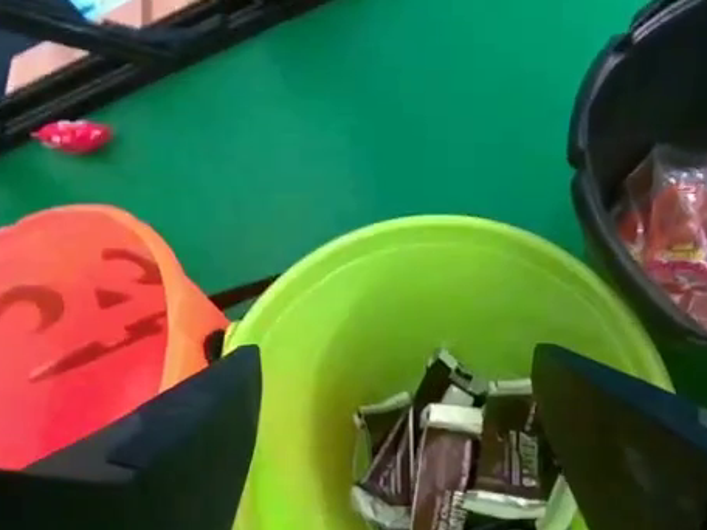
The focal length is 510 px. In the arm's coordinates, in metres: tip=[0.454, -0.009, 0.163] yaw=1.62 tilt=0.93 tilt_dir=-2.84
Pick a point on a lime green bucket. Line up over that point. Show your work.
Lime green bucket: at (427, 284)
Going straight down, the gripper lands at: (476, 469)
Offset right in the picture ~ -0.008 m
Offset up in the picture ~ 0.066 m
Picture right, in the arm's axes = (cos(yaw), sin(yaw)) = (cos(1.62), sin(1.62)) = (-0.049, 0.999)
Picture up, in the arm's axes = (-sin(yaw), cos(yaw)) = (-0.999, -0.049)
Move = offset right * picture right + offset up * picture up = -0.008 * (-0.049, 0.999) + 0.066 * (-0.999, -0.049) = (-0.066, -0.011) m
Target = tip + move = (0.454, -0.009) + (-0.066, -0.011) = (0.388, -0.020) m
Length of the move = sqrt((-0.066)**2 + (-0.011)**2) = 0.067 m
Lined up already (within 0.02 m)? 0.067 >= 0.02, so no
